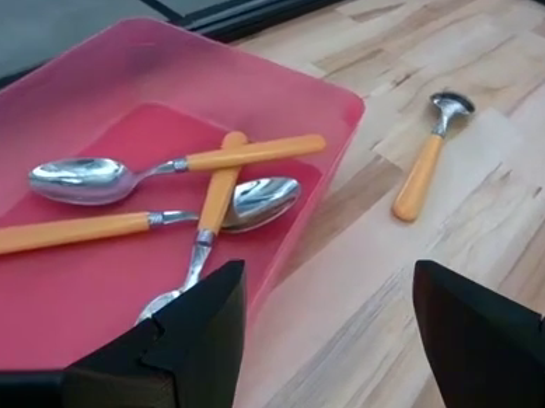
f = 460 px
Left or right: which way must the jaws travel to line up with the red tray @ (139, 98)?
left
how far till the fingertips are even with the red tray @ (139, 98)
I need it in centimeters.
26.9 centimeters
